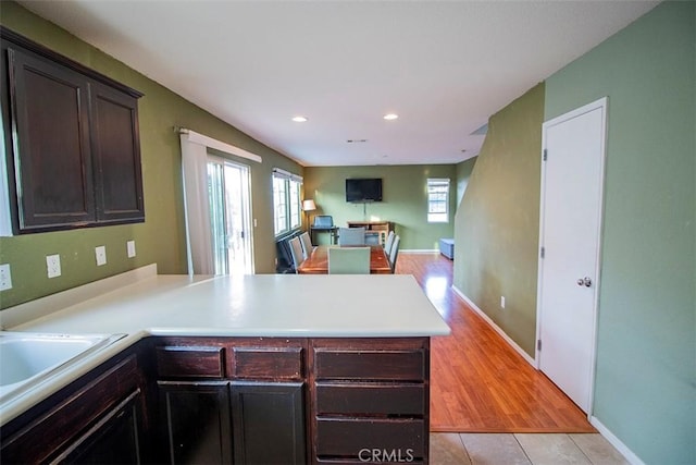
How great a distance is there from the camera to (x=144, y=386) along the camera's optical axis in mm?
1454

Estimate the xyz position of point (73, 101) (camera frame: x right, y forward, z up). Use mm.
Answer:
(-1122, 1375, 533)

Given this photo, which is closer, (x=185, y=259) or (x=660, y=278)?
(x=660, y=278)

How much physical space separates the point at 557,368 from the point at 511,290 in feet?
2.84

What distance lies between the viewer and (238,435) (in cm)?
149

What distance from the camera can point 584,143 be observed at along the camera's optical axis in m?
2.13

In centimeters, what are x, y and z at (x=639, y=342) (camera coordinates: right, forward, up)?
(150, 172, -56)

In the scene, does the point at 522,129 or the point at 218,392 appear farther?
the point at 522,129

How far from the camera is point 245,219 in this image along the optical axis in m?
4.63

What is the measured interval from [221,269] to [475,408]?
9.40 ft

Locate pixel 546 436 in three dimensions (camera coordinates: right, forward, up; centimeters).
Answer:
(117, 198, -120)

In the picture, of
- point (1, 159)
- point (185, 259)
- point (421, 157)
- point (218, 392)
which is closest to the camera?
point (1, 159)

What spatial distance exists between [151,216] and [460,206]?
392 centimetres

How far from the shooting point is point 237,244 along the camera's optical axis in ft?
14.6

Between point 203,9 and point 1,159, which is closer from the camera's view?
point 1,159

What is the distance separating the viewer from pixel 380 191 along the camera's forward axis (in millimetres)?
8844

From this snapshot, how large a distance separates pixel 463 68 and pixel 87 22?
216 centimetres

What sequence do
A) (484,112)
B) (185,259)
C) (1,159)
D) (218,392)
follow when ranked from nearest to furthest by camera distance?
(1,159) → (218,392) → (185,259) → (484,112)

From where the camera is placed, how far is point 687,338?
1470 millimetres

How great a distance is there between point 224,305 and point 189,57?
1.52 meters

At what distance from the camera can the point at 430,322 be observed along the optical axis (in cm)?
147

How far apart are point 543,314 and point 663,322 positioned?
3.63ft

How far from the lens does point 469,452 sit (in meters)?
1.88
